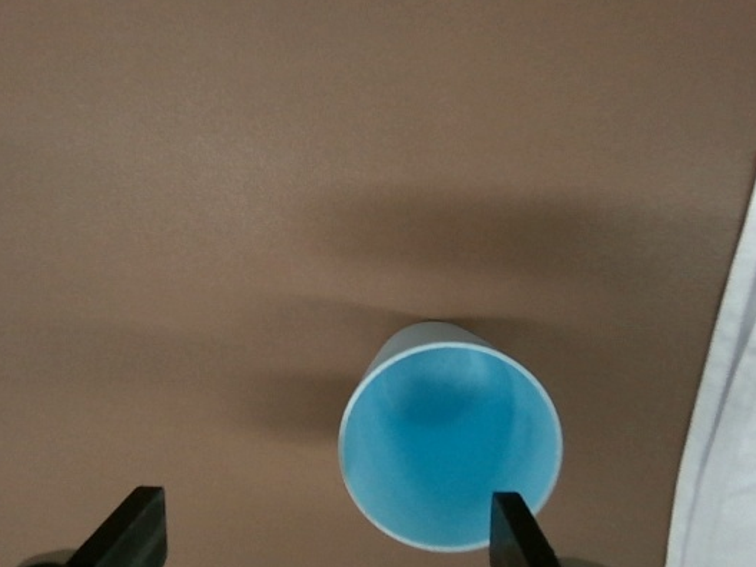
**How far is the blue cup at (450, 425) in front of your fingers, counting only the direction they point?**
0.107 metres

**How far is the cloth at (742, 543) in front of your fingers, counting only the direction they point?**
0.108 metres

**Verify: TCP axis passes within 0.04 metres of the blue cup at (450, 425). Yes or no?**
no

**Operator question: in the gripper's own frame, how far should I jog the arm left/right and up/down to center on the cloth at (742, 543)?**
0.201 metres to the right and 0.067 metres down

